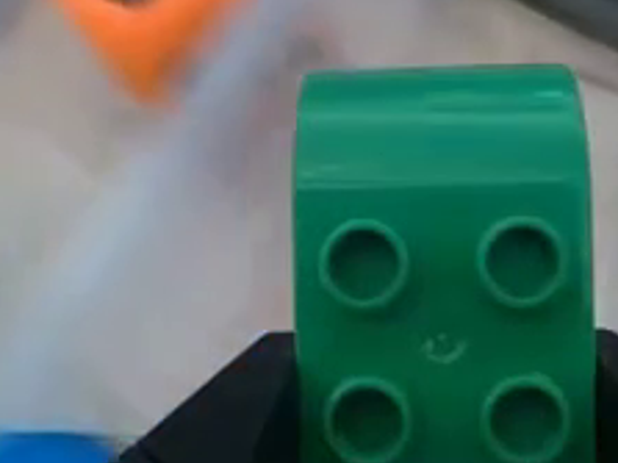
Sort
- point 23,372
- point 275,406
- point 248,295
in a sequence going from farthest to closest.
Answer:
1. point 248,295
2. point 23,372
3. point 275,406

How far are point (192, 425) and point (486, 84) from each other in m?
0.046

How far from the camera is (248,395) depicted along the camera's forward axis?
8.5 centimetres

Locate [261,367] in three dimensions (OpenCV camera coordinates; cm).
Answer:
(-0.5, 1.4, 9.2)

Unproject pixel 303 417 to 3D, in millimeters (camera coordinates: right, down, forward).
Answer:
(-1, 19, 93)

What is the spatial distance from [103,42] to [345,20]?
0.374ft

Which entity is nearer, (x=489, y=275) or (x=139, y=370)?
(x=489, y=275)

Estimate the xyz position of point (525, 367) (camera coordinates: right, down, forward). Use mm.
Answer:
(22, 14, 90)

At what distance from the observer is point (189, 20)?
1.032 feet

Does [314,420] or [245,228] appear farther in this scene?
[245,228]

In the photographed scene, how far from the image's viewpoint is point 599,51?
350 mm

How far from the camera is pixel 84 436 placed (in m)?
0.343

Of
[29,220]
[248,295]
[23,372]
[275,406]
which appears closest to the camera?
[275,406]

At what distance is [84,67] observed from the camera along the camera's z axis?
416mm

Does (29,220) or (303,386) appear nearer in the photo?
(303,386)

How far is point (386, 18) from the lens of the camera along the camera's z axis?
381 mm

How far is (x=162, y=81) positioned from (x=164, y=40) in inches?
0.76

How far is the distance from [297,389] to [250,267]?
27.0 cm

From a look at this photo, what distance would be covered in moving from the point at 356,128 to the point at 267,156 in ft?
0.933

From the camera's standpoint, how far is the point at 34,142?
1.344 feet

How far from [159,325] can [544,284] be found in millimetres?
289

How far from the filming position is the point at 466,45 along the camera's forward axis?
36.7 centimetres

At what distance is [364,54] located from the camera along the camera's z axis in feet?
1.244
